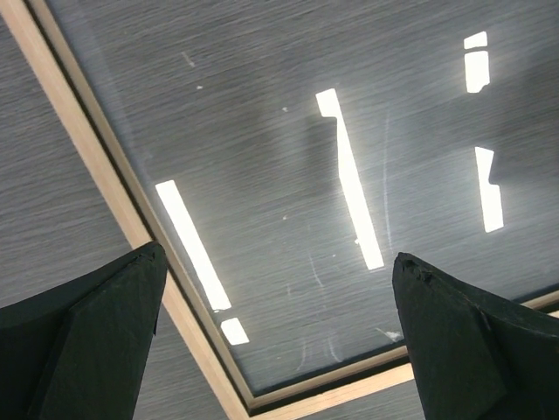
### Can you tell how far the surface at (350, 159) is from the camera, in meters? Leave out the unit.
0.253

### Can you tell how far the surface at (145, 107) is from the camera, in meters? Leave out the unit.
0.244

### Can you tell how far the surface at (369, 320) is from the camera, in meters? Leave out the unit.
0.287

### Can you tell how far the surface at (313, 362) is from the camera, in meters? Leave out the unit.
0.298

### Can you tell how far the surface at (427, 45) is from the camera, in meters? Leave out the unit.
0.232

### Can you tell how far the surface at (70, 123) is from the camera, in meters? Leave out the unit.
0.227

